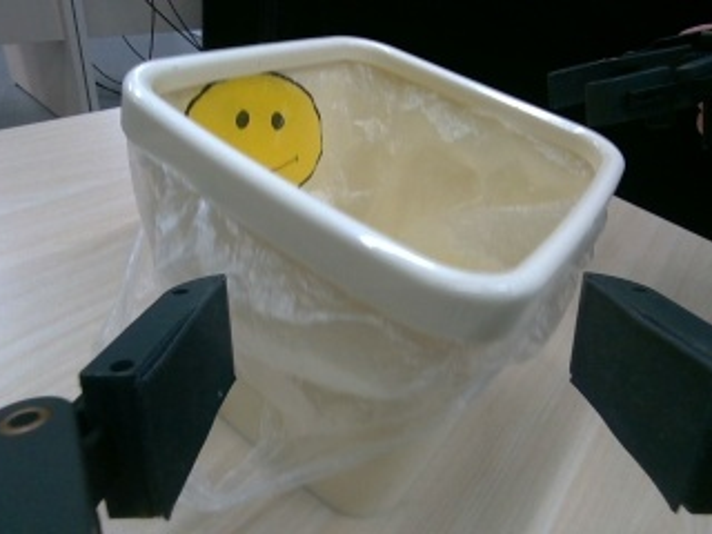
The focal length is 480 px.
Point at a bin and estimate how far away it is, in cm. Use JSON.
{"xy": [401, 256], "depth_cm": 12.4}
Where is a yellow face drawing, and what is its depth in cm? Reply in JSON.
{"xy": [254, 110], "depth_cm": 22.0}
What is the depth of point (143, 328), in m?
0.074
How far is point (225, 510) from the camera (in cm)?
20.7
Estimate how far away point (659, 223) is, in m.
0.495
